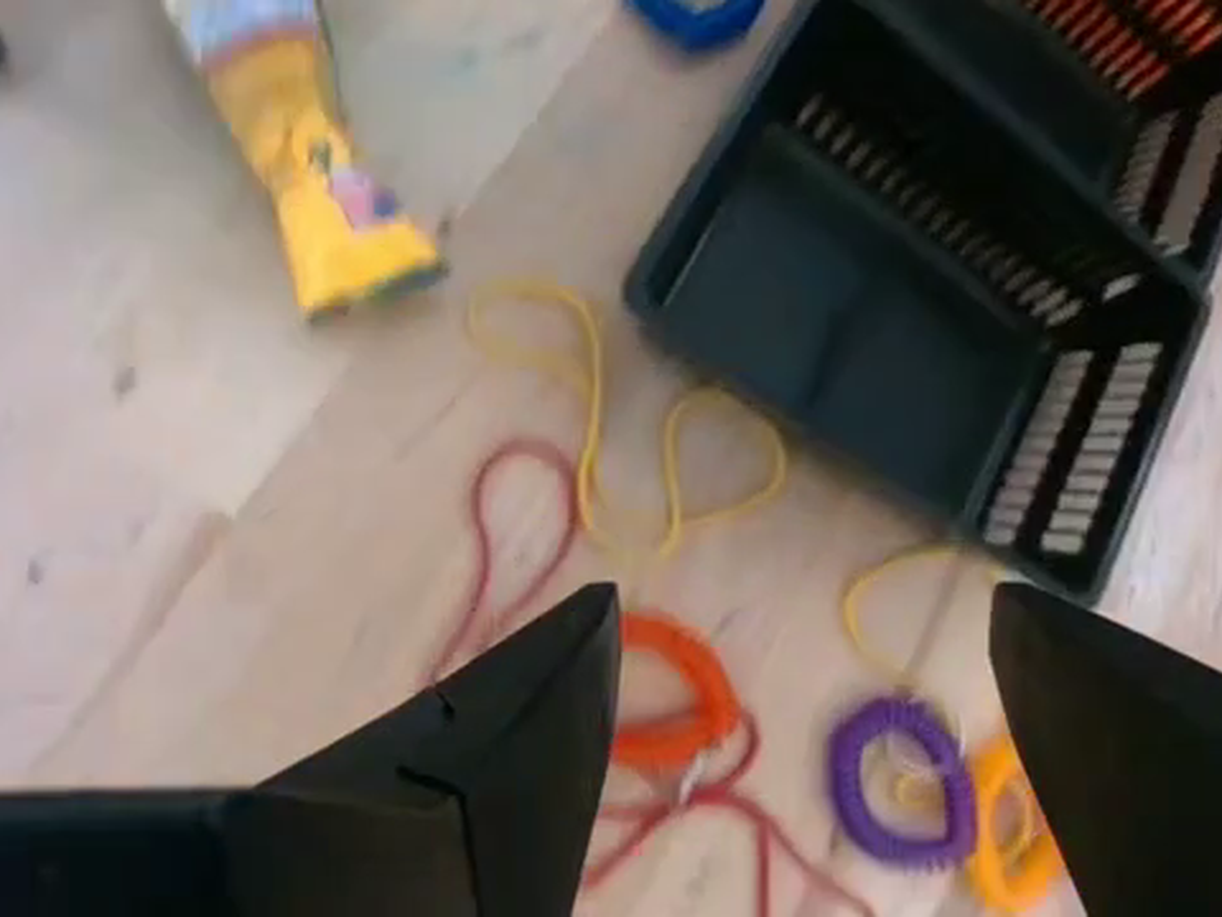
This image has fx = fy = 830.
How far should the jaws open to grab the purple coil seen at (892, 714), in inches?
1.7 inches
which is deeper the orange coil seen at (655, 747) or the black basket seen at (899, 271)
the black basket
